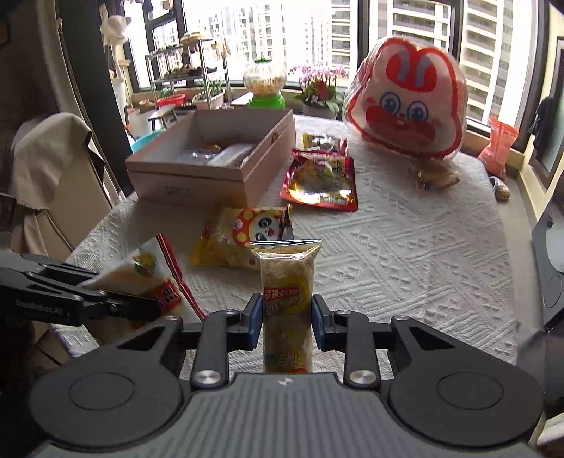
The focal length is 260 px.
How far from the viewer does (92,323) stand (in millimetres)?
141

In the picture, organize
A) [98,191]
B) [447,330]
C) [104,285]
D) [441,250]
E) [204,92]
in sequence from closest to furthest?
1. [104,285]
2. [447,330]
3. [441,250]
4. [98,191]
5. [204,92]

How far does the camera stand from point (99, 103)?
3.115ft

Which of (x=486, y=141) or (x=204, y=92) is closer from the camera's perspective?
(x=486, y=141)

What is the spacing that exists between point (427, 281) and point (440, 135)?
26.0 centimetres

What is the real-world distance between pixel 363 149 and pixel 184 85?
3.003m

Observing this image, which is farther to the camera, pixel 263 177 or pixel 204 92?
pixel 204 92

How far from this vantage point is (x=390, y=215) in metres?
0.305

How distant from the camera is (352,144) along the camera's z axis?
43.7 cm

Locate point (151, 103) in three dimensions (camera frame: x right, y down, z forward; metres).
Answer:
(-1.713, -1.727, 2.726)

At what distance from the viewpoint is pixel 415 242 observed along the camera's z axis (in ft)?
0.889

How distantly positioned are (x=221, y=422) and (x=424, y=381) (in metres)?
0.047

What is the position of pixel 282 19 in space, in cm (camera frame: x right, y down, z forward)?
(-2.5, -188.1, 168.4)

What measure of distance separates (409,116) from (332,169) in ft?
0.548

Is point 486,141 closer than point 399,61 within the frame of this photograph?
No

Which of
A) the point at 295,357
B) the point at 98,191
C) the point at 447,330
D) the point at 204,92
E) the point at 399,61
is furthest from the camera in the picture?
the point at 204,92

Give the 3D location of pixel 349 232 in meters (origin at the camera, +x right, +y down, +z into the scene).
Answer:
(0.071, -0.006, 0.289)

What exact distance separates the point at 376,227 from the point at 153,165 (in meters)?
0.289

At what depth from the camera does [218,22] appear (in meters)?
1.907

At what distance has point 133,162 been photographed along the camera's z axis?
0.311 m

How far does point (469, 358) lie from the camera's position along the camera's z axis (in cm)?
5.4

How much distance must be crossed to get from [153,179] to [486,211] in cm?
47.5

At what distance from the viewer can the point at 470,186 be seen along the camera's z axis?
346mm
